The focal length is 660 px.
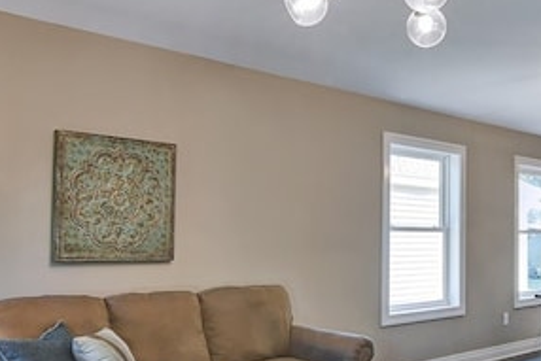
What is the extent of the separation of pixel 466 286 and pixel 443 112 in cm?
166

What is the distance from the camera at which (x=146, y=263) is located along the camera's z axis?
4.08m

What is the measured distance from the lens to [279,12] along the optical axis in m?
4.04

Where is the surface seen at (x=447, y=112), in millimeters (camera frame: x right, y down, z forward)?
(1638, -628, 5907)

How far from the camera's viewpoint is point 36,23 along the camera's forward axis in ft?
12.4

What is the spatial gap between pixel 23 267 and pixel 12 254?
0.09 m

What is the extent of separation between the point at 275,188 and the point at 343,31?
3.89 ft

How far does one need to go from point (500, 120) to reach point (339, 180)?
2.21 m

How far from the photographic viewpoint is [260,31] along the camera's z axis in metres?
4.23

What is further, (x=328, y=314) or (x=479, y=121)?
(x=479, y=121)

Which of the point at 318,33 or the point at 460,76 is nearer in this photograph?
the point at 318,33

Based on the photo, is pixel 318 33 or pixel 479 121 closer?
pixel 318 33

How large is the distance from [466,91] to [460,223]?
49.6 inches

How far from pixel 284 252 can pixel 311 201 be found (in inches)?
18.0

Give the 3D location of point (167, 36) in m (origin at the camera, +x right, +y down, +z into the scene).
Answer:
(-0.60, -0.86, 4.15)

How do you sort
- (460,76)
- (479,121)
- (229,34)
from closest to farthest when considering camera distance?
1. (229,34)
2. (460,76)
3. (479,121)

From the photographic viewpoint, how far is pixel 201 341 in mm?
3911

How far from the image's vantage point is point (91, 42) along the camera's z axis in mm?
3960

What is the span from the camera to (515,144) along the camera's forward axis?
6685 mm

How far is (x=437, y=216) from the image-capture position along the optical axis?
5.98m

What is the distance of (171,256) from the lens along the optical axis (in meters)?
4.16

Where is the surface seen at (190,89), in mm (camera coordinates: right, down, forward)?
(-486, -570, 4325)

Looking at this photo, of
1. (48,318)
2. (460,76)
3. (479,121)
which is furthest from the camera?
(479,121)
